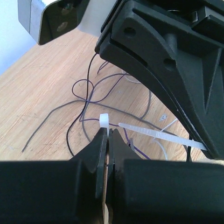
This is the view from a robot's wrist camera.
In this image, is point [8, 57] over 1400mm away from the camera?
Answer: No.
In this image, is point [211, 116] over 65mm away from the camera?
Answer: Yes.
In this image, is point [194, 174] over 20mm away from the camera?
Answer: Yes.
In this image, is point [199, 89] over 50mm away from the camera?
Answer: Yes.
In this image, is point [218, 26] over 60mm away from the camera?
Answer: Yes.
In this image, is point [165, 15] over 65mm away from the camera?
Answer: Yes.
